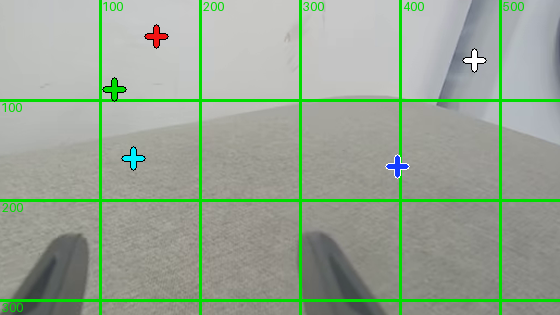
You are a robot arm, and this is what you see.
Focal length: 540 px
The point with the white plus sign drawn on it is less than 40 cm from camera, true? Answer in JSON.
{"estimate": false}
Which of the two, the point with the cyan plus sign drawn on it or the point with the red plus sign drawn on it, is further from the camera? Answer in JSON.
{"estimate": "point with the red plus sign drawn on it"}
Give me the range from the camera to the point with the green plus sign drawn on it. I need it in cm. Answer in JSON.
{"estimate_cm": 56.0}
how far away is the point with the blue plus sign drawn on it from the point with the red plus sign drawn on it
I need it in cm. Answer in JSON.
{"estimate_cm": 33.5}
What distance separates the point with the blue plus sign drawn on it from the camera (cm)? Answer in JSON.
{"estimate_cm": 35.6}
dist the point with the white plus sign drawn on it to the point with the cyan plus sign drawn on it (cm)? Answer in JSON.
{"estimate_cm": 84.1}
